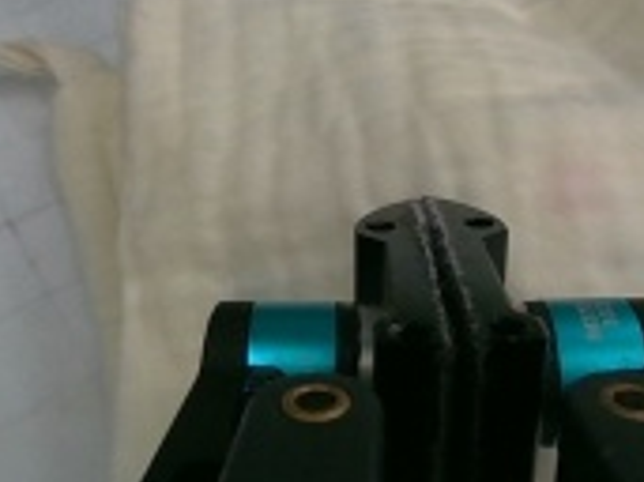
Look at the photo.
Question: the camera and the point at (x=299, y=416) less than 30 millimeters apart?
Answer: No.

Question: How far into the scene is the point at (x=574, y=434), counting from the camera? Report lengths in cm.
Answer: Depth: 7.0 centimeters.

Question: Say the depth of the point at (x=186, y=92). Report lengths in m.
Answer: Depth: 0.172 meters.

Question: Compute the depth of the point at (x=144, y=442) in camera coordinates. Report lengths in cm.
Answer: It's 13.6 centimeters away.

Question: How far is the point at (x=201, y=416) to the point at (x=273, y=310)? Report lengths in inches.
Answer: Approximately 0.6 inches.

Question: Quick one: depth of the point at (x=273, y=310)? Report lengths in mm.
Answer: Maybe 90 millimeters.

